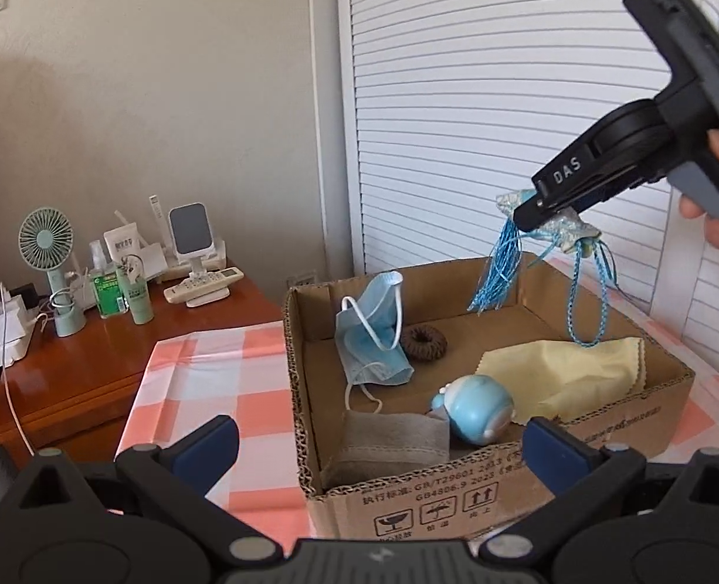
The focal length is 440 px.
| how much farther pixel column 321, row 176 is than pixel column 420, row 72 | 29.0 cm. |
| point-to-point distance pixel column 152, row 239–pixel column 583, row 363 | 82.5 cm. |
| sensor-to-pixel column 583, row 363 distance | 29.9 cm. |
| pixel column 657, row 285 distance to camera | 42.5 cm. |
